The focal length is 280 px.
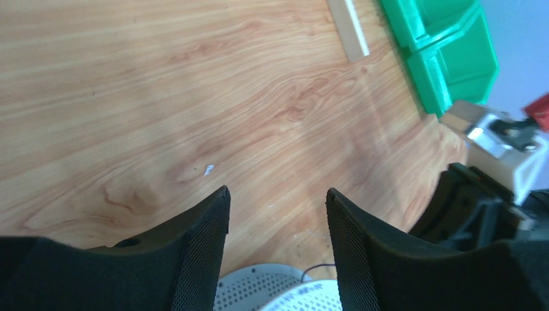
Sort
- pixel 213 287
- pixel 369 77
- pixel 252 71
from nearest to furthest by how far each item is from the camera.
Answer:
pixel 213 287, pixel 252 71, pixel 369 77

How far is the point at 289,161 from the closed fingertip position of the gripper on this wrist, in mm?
124

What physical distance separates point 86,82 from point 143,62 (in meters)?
0.040

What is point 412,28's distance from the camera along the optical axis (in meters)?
0.395

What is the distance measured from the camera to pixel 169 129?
0.204 metres

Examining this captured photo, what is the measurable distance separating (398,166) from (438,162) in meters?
0.135

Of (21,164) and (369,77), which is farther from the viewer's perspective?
(369,77)

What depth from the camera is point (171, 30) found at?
21.3 cm

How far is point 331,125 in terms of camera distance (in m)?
0.316

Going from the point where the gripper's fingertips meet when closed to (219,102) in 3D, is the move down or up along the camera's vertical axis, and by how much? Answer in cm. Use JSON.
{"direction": "up", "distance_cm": 6.5}

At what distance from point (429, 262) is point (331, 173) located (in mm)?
260

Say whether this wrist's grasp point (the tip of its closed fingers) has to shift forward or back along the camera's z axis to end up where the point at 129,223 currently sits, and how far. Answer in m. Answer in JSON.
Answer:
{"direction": "forward", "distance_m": 0.031}

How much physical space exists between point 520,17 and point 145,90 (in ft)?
2.035

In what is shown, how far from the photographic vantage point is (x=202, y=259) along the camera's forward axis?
0.097 m

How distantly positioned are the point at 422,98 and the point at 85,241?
0.478m

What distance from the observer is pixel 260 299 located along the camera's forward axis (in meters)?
0.231

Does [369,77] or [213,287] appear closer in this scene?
[213,287]

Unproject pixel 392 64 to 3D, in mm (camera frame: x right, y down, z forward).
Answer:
(171, -141, 419)

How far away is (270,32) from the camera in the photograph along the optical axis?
0.276m

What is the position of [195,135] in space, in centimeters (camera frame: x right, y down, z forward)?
(-6.5, -1.8, 21.6)

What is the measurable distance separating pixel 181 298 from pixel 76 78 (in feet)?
0.533

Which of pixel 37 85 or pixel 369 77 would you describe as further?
pixel 369 77

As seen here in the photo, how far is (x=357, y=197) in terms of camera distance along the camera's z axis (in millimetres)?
329

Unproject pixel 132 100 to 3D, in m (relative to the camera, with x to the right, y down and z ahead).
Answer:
(-0.101, -0.040, 0.191)

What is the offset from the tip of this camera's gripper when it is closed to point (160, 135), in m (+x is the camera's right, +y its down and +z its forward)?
(-0.084, -0.035, 0.050)

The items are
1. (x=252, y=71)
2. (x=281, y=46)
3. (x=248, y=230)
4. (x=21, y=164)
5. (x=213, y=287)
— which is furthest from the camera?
(x=281, y=46)

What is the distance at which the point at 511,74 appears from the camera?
0.522 metres
